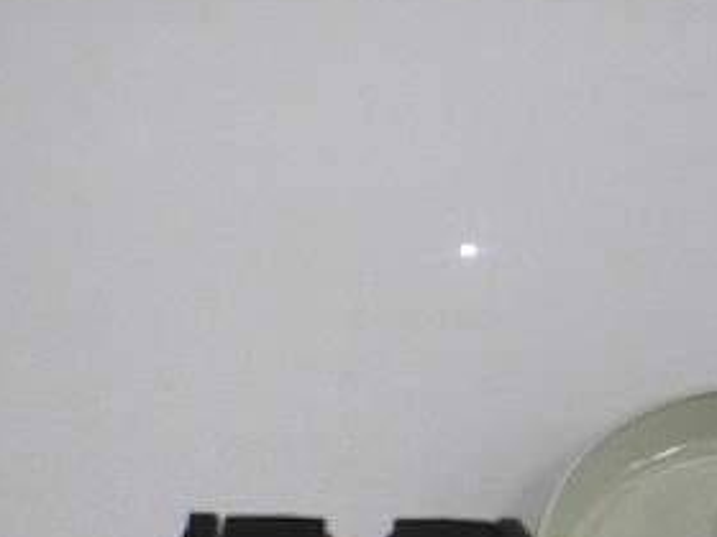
Could you check which is nearer to the camera, the spot at pixel (234,389) or the spot at pixel (636,239)?
A) the spot at pixel (636,239)
B) the spot at pixel (234,389)
B)
How far back is the spot at pixel (628,154) relative to the spot at pixel (32,520), as seen by the camera?
A) 70.6 cm
B) 19.1 cm
C) 36.8 cm
D) 135.5 cm
B)
Give me the range from the camera to the spot at pixel (183,282).
A) 25.2 cm
B) 54.1 cm
C) 249.8 cm
D) 116.3 cm
B)
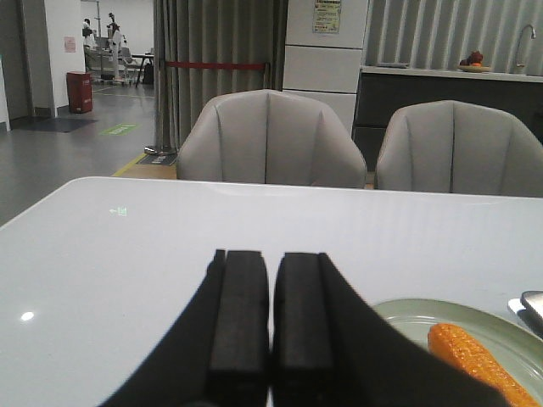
Could you check which is nearer to the camera, the spot at pixel (259,335) or the spot at pixel (148,260)?
A) the spot at pixel (148,260)
B) the spot at pixel (259,335)
B)
How far back is the spot at pixel (513,284) relative to the spot at pixel (70,389), as seen by the camera?
A) 31.5 cm
B) 19.8 cm
B)
Give me the range from the camera to the spot at pixel (464,285).
A) 93.3 cm
B) 53.0 cm
B)
